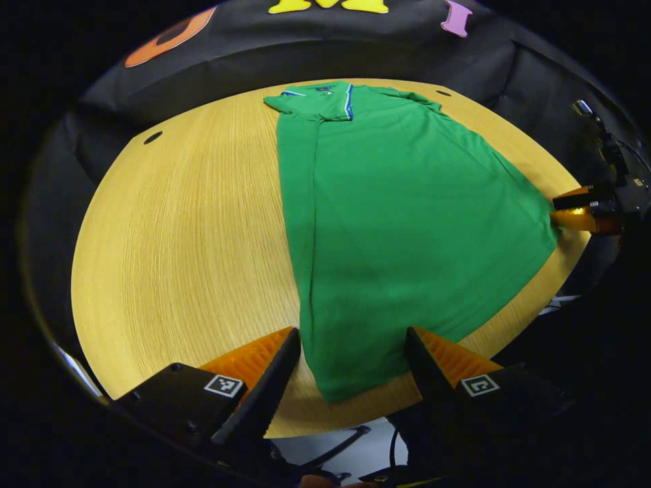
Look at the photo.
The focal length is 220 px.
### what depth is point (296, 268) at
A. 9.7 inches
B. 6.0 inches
B

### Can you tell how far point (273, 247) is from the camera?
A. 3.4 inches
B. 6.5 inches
B

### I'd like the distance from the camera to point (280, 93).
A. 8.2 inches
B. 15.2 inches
B

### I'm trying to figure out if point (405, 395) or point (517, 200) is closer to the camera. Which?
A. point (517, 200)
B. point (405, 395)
B

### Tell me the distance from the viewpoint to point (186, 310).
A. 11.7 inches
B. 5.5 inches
B

